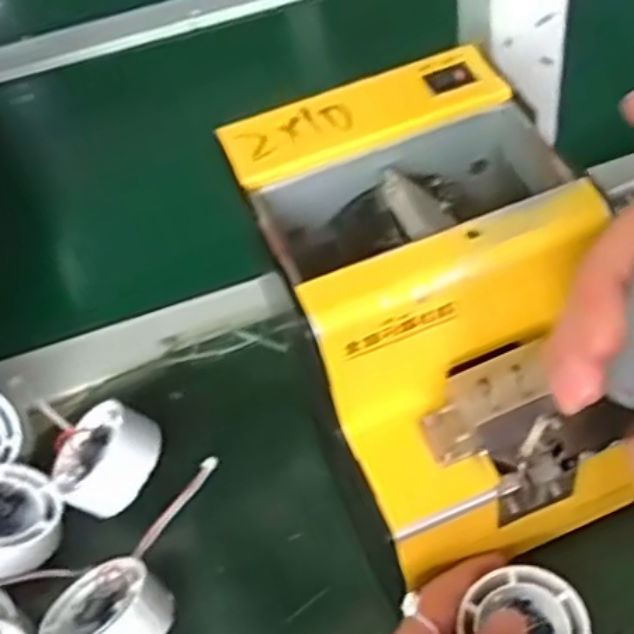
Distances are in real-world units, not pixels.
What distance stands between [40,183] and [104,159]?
9.6 centimetres

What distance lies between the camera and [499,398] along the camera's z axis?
30.6 centimetres

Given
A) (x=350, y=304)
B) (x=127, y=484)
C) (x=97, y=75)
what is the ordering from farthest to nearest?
(x=97, y=75) > (x=127, y=484) > (x=350, y=304)

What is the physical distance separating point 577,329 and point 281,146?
0.17m

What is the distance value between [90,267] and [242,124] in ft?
2.83

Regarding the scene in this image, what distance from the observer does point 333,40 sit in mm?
1090

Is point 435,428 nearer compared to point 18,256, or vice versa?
point 435,428

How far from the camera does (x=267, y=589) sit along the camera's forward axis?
0.37 meters

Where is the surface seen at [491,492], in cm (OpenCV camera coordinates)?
(6.9, 7.0, 30.9)

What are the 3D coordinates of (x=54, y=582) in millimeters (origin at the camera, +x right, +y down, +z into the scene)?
(-127, 130, 395)

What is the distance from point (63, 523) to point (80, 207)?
824mm

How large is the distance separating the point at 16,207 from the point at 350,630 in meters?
0.54

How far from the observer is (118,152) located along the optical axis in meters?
1.20

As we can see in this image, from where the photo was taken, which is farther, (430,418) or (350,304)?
(430,418)

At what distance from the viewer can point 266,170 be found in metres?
0.35

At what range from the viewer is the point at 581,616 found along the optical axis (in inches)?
12.13

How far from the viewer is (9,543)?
1.291 feet

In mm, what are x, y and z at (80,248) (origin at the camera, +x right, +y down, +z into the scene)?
(-313, -85, 1173)

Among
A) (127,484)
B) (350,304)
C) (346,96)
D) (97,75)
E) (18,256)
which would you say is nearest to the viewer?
(350,304)

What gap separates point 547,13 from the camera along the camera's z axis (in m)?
0.40

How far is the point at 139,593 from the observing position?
13.82 inches

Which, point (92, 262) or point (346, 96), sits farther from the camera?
point (92, 262)

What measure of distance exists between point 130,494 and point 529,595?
0.20 m
